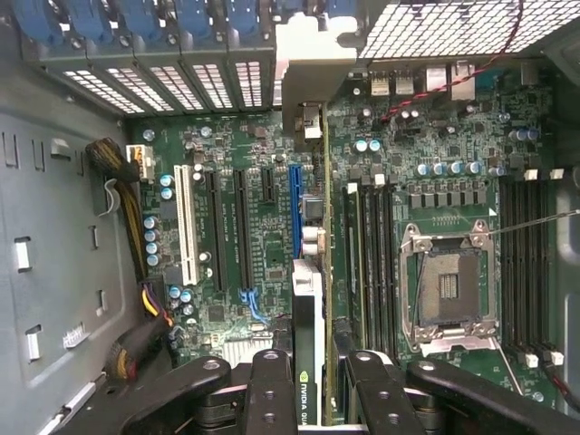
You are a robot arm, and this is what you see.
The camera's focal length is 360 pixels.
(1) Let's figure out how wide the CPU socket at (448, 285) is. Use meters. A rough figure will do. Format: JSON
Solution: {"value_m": 0.08}
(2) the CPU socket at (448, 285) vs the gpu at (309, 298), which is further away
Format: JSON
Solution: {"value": "CPU socket"}
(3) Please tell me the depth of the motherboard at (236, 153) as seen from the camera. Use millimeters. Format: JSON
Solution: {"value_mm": 264}
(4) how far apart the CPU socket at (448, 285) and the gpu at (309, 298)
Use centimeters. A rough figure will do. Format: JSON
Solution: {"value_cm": 19}
